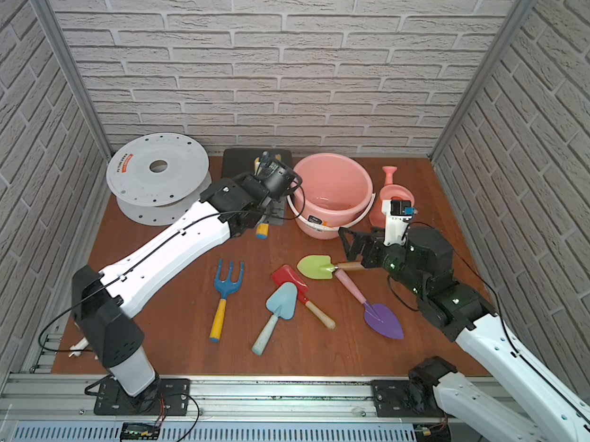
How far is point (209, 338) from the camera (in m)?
0.827
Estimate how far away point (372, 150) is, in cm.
126.4
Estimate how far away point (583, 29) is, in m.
0.703
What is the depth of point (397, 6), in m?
0.871
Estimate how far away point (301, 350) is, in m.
0.825
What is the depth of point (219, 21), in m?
0.900
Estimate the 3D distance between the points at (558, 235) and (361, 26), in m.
0.677
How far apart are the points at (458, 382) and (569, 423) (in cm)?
22.2
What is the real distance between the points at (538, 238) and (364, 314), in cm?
44.7
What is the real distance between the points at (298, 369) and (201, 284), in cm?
32.2
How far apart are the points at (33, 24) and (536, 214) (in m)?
1.304
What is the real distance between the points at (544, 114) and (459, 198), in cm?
39.2
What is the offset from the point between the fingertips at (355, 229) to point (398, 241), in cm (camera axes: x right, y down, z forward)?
6.4, 1.5, -8.1
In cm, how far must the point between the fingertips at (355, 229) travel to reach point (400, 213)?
13.6
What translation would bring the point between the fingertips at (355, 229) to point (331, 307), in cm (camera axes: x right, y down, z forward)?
-2.6, 21.4, 11.5
